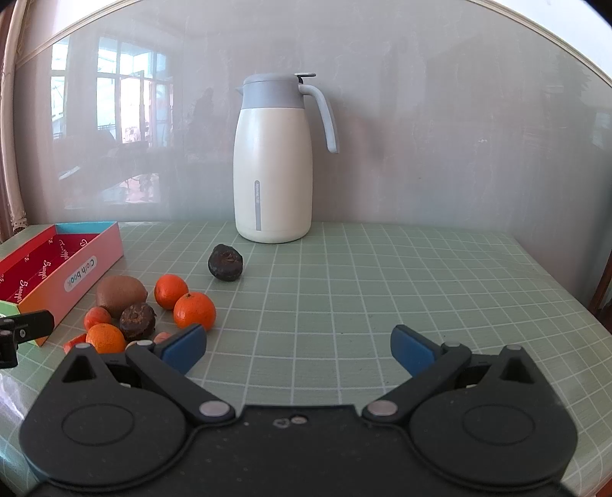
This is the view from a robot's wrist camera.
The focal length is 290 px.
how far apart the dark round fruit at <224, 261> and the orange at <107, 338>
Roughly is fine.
Around 179 mm.

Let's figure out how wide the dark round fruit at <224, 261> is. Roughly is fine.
Around 45 mm, I'd say.

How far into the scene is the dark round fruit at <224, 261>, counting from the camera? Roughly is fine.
Close to 351 mm.

